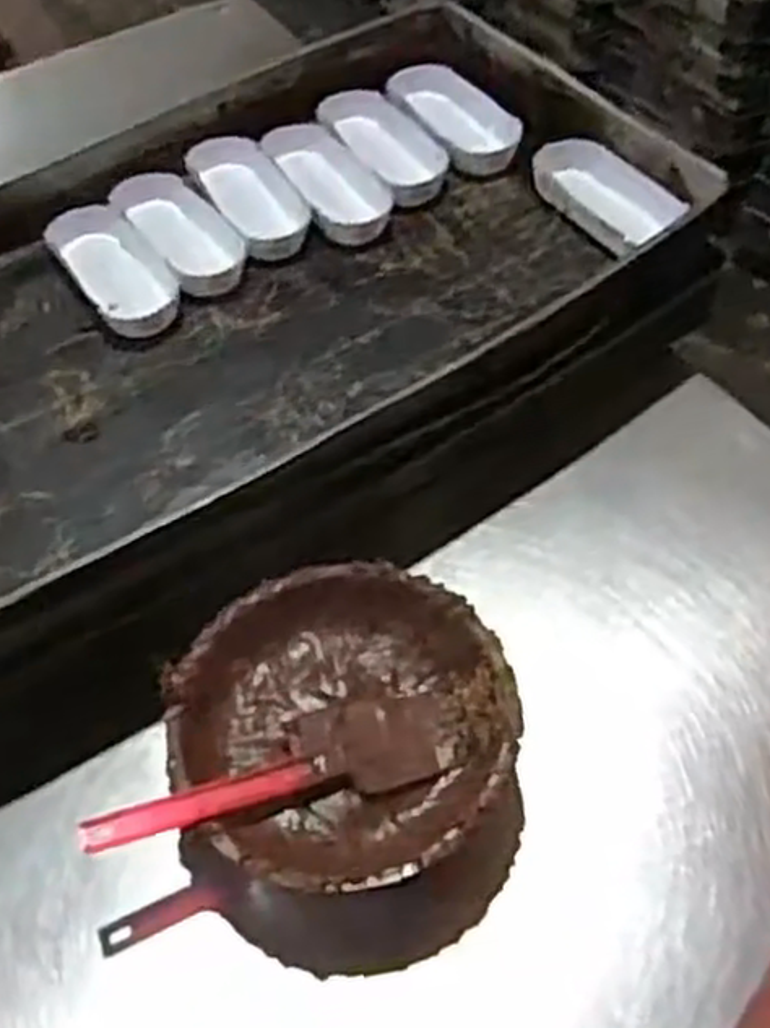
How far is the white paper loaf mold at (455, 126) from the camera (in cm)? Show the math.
Edge pixels: (395, 73), (511, 162)
Real size ≈ 12.7 cm
Apparent size = √((511 - 395)² + (162 - 73)²) = 146 px
Focal length ≈ 1100 px
Depth = focal length × real size / apparent size = 1100 × 12.7 / 146 = 95.7 cm
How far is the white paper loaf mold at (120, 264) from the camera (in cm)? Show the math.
Edge pixels: (71, 209), (162, 332)
Real size ≈ 11.9 cm
Apparent size = √((162 - 71)² + (332 - 209)²) = 153 px
Depth = focal length × real size / apparent size = 1100 × 11.9 / 153 = 85.6 cm
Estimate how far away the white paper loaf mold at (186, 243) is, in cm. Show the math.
Edge pixels: (137, 175), (232, 291)
Real size ≈ 12.1 cm
Apparent size = √((232 - 137)² + (291 - 175)²) = 150 px
Depth = focal length × real size / apparent size = 1100 × 12.1 / 150 = 88.7 cm
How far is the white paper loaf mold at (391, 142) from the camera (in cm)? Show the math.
Edge pixels: (340, 92), (436, 196)
Real size ≈ 12.3 cm
Apparent size = √((436 - 340)² + (196 - 92)²) = 142 px
Depth = focal length × real size / apparent size = 1100 × 12.3 / 142 = 95.3 cm
